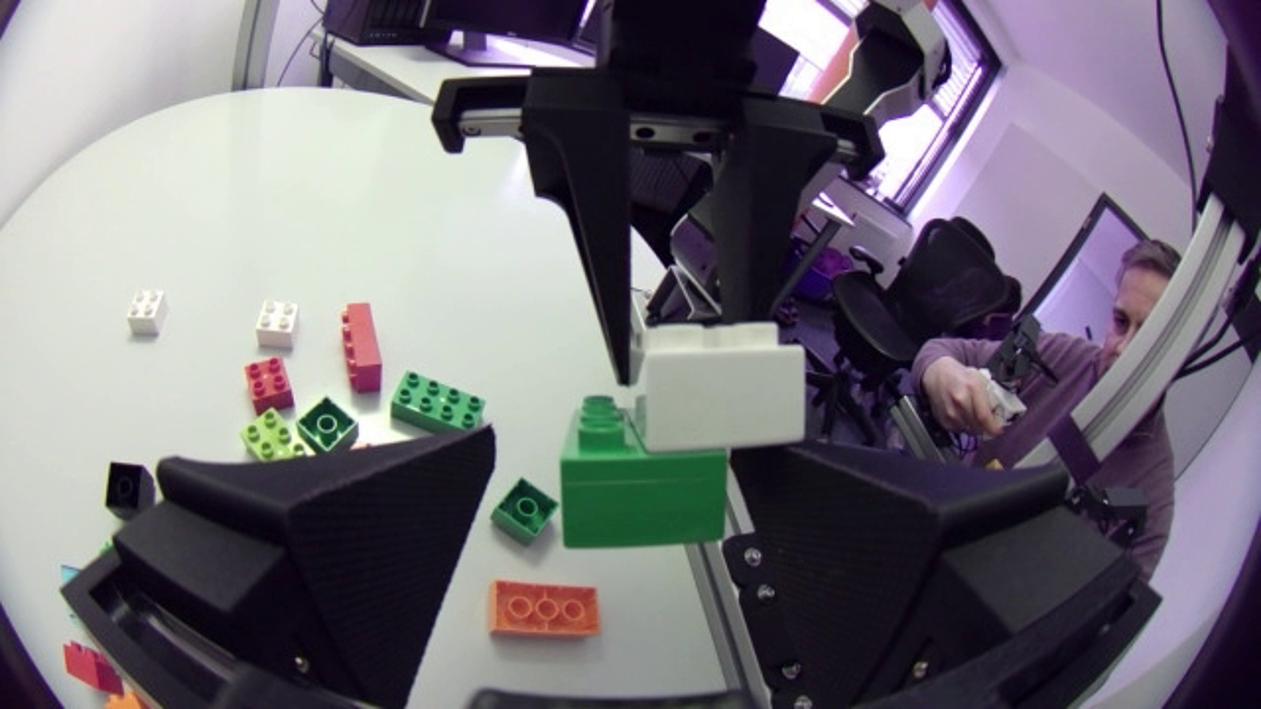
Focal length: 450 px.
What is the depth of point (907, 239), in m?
2.908
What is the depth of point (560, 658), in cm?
21.1
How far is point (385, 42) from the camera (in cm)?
98.9
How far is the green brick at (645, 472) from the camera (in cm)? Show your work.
Physical span ≈ 3.1 cm
Edges: (560, 472), (726, 472)
Span in the image = 726 - 560 = 166 px
Distance from the camera = focal length × physical span / span in the image = 450 × 3.1 / 166 = 8.4 cm
